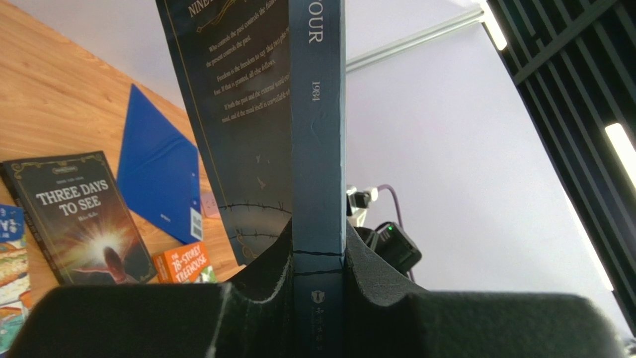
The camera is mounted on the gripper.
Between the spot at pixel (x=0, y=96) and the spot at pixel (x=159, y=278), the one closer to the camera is the spot at pixel (x=0, y=96).
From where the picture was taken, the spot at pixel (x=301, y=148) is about 101 millimeters away.
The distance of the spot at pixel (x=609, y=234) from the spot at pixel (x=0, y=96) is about 2923 millimeters.
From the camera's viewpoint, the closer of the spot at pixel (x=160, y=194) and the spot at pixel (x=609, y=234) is the spot at pixel (x=160, y=194).
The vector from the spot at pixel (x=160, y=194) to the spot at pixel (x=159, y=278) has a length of 171 millimeters.
